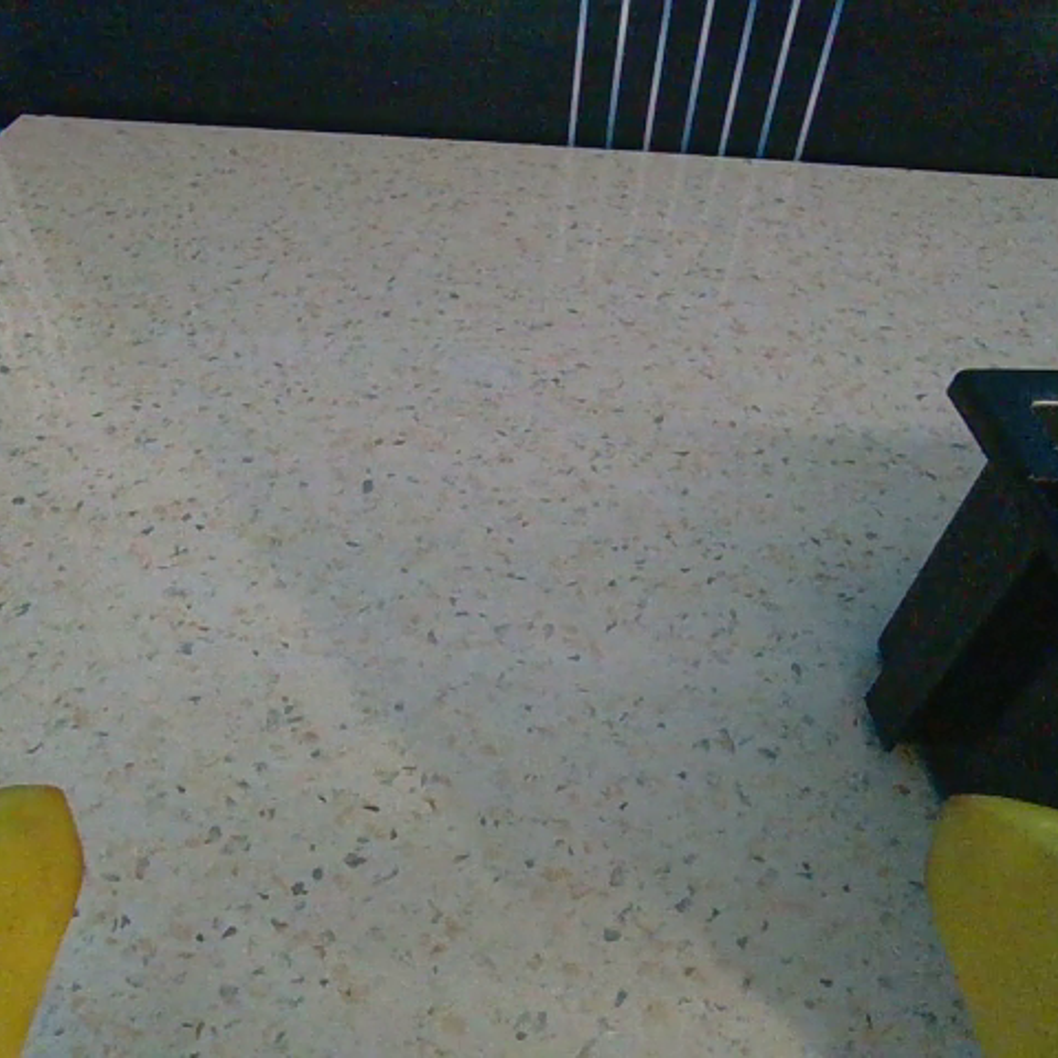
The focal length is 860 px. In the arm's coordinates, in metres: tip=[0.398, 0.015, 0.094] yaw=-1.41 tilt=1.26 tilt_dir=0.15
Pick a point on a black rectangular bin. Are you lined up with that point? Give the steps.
Black rectangular bin: at (1048, 598)
Going straight down, the gripper lands at: (476, 1053)
Gap right in the picture ~ 0.096 m
Gap up in the picture ~ 0.055 m
Picture right, in the arm's axes = (cos(yaw), sin(yaw)) = (cos(-1.41), sin(-1.41)) = (0.160, -0.987)
Picture up, in the arm's axes = (-sin(yaw), cos(yaw)) = (0.987, 0.160)
Move = gap right * picture right + gap up * picture up = 0.096 * (0.160, -0.987) + 0.055 * (0.987, 0.160) = (0.070, -0.086) m
Goal = tip + move = (0.398, 0.015) + (0.070, -0.086) = (0.468, -0.071) m
Distance to move = sqrt(0.070**2 + (-0.086)**2) = 0.111 m
Lined up (within 0.02 m)? 0.111 >= 0.02, so no
